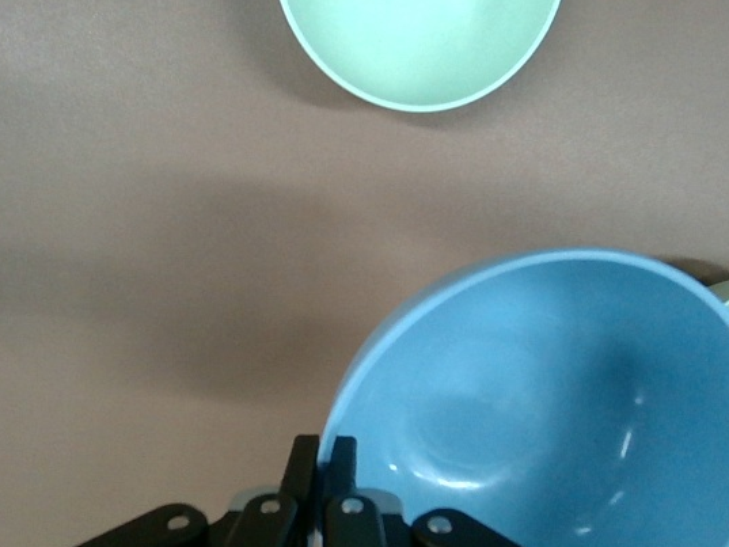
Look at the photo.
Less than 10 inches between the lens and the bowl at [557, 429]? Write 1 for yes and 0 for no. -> 1
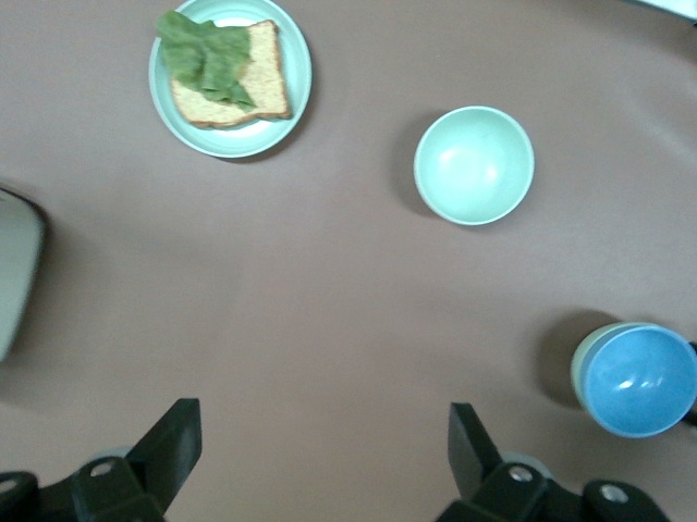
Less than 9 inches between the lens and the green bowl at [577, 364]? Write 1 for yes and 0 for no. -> 0
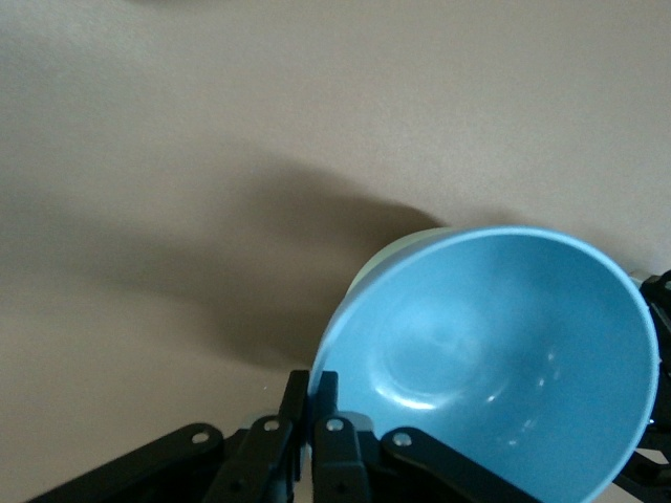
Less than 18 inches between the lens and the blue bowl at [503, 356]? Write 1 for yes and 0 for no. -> 1
